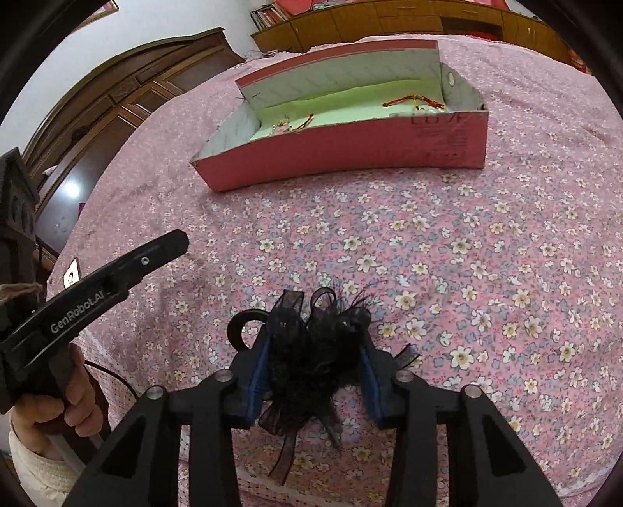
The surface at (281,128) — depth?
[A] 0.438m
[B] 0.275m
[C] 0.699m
B
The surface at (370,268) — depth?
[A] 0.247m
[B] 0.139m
B
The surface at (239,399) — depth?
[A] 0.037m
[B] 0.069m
B
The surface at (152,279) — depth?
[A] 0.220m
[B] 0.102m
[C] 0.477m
A
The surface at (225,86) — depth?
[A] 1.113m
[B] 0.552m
B
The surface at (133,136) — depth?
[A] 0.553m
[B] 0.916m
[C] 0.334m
A
